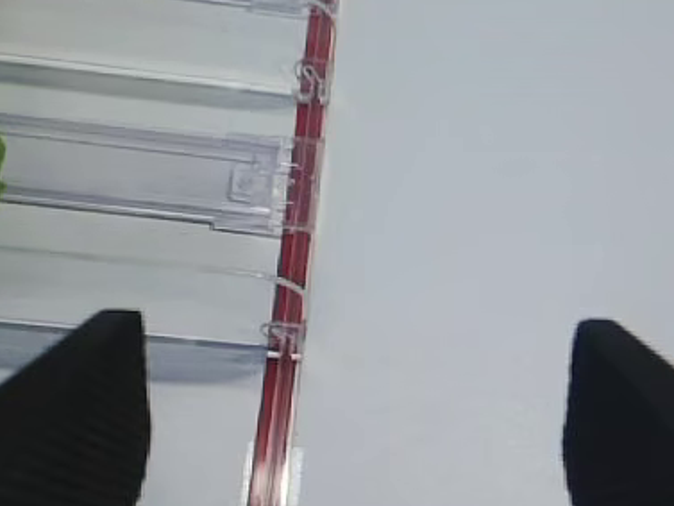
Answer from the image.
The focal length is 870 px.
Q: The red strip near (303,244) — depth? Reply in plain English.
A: The distance between the lens and the red strip near (303,244) is 0.315 m.
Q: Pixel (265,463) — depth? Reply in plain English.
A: The distance between the lens and pixel (265,463) is 0.280 m.
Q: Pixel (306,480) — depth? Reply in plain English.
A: The distance between the lens and pixel (306,480) is 0.280 m.
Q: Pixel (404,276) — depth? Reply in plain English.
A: The distance between the lens and pixel (404,276) is 0.313 m.
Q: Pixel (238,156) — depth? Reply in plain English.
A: The distance between the lens and pixel (238,156) is 0.328 m.
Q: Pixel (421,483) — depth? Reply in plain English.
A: The distance between the lens and pixel (421,483) is 0.282 m.
